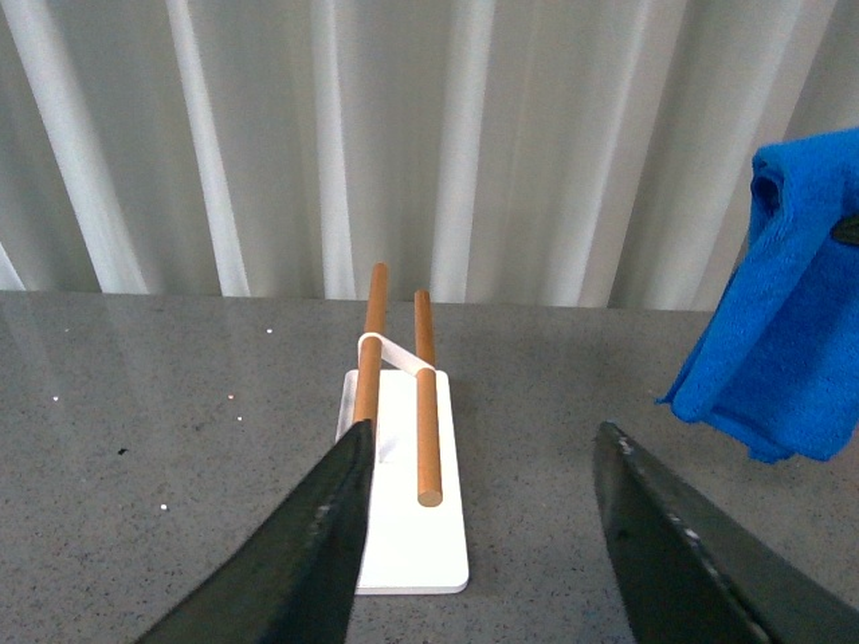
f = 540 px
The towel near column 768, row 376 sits 33.5cm from the gripper's fingertips.
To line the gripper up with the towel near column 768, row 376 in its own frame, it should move 21.9cm to the right and 13.5cm down.
